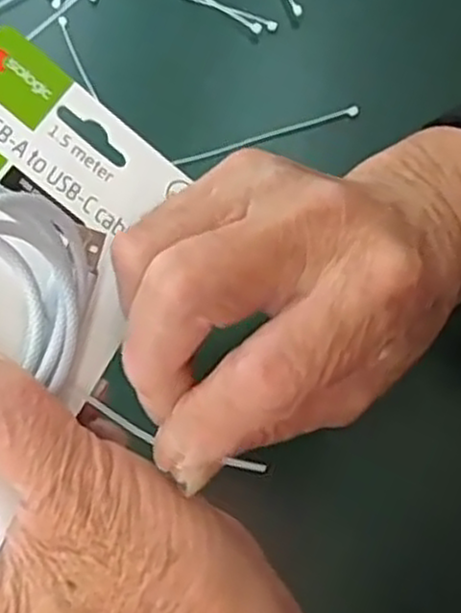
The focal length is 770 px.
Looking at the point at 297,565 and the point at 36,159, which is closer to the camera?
the point at 36,159

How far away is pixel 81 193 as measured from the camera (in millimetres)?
268

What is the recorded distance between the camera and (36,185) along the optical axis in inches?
10.20

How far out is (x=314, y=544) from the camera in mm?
391

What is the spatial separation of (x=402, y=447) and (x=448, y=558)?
5.2cm

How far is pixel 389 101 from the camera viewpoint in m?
0.39

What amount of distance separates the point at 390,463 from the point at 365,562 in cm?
4.7

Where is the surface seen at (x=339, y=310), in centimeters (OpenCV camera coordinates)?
(2.8, 0.0, 20.7)

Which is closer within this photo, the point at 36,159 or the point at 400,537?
the point at 36,159

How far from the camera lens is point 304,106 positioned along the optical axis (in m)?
0.39

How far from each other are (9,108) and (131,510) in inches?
5.52

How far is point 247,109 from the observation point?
39.1 cm

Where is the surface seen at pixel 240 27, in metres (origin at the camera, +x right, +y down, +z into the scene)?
(0.005, -0.150, 0.400)

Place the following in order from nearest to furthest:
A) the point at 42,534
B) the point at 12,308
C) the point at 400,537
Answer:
the point at 42,534
the point at 12,308
the point at 400,537

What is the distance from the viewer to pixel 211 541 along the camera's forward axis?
229 mm

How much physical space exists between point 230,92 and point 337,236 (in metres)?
0.20

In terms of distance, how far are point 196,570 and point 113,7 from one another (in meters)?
0.30

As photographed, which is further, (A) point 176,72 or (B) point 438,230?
(A) point 176,72

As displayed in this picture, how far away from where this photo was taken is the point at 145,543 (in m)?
0.22

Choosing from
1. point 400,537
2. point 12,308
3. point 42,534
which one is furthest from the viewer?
point 400,537

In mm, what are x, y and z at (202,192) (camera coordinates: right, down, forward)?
(-9, -36, 235)

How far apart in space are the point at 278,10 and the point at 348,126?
7.8 cm

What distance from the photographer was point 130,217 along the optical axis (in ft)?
0.90
